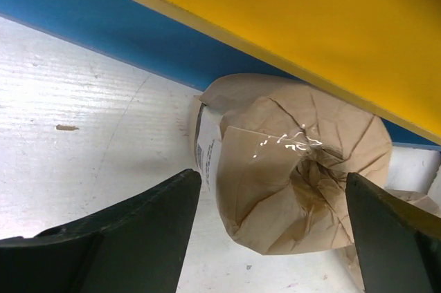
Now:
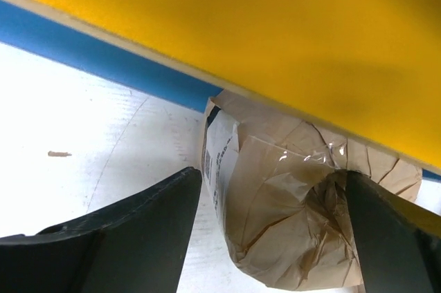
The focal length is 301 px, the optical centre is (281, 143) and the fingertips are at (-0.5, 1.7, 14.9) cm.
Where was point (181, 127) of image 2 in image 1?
[181, 103]
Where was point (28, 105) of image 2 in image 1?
[35, 80]
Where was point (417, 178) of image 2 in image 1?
[388, 147]
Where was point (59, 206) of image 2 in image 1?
[68, 177]
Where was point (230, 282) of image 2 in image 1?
[229, 249]
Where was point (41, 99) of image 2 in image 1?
[47, 74]
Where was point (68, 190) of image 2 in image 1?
[76, 162]
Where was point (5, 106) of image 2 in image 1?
[13, 80]
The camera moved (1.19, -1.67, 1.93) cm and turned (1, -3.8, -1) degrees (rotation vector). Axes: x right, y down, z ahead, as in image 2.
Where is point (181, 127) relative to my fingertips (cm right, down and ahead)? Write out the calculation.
In image 1: (181, 103)
Lens distortion: small
With the camera's turn undone = (181, 103) rotated by (-1, 3.8, 1) degrees = (204, 108)
Shift in x = 204 − 181 = 23 px
Pixels from centre = 204 − 281 = -77 px
Depth = (focal length × move right − pixels from centre × move ahead) ÷ shift = (301 × 1.19 − (-77) × 1.93) ÷ 23 = (358.19 − (-148.61)) ÷ 23 = 506.8 ÷ 23 = 22.0 cm
Right of the camera = (x − centre x) × depth ÷ focal length = (181 − 281) × 22.0 ÷ 301 = -7.3 cm
Down from the camera = (y − centre y) × depth ÷ focal length = (127 − 143) × 22.0 ÷ 301 = -1.2 cm
From the fingertips = (right, down, depth) − fingertips = (-7.3, -1.2, 22.0) − (-0.5, 1.7, 14.9) = (-6.8, -2.9, 7.1) cm
Would the fingertips close on that exact spot? no
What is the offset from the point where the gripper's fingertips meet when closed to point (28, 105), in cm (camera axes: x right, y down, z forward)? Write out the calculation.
In image 1: (35, 80)
Lens distortion: small
With the camera's turn undone = (35, 80) rotated by (-1, 3.8, 1) degrees = (68, 85)
Shift in x = 68 − 28 = 40 px
Pixels from centre = 68 − 281 = -213 px
Depth = (focal length × move right − pixels from centre × move ahead) ÷ shift = (301 × 1.19 − (-213) × 1.93) ÷ 40 = (358.19 − (-411.09)) ÷ 40 = 769.28 ÷ 40 = 19.2 cm
Right of the camera ≈ -16.4 cm
Down from the camera ≈ -2.5 cm
From the fingertips = (right, down, depth) − fingertips = (-16.4, -2.5, 19.2) − (-0.5, 1.7, 14.9) = (-15.9, -4.2, 4.3) cm
Would the fingertips close on that exact spot? no
